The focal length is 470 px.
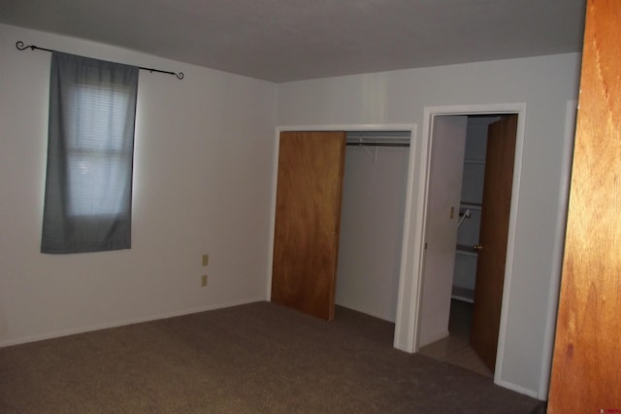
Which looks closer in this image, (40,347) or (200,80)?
(40,347)

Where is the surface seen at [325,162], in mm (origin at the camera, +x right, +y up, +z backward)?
(154, 453, -4832)

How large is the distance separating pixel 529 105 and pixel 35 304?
159 inches

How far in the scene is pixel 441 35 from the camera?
3041 mm

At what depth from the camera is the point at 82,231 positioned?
391 centimetres

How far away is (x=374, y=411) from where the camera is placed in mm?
3012

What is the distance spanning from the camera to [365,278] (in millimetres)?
5188

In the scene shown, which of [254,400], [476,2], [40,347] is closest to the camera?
[476,2]

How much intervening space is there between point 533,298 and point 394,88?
2063 mm

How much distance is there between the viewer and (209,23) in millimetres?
3100

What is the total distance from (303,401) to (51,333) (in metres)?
2.19

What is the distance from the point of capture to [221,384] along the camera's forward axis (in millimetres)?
3242

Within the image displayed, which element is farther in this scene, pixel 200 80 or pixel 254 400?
pixel 200 80

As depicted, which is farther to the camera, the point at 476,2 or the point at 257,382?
the point at 257,382

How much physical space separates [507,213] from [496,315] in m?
0.83

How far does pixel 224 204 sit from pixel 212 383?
208 centimetres

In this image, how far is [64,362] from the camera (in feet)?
11.2

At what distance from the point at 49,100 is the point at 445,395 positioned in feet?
12.1

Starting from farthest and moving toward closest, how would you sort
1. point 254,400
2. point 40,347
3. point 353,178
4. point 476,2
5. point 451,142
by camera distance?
point 353,178 → point 451,142 → point 40,347 → point 254,400 → point 476,2

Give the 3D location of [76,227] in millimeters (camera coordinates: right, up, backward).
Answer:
(-1919, -171, -3861)

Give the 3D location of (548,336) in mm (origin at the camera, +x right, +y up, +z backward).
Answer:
(1657, -901, -3279)

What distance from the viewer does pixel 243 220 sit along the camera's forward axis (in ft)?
16.7

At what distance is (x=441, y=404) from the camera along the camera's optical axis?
3.17 metres
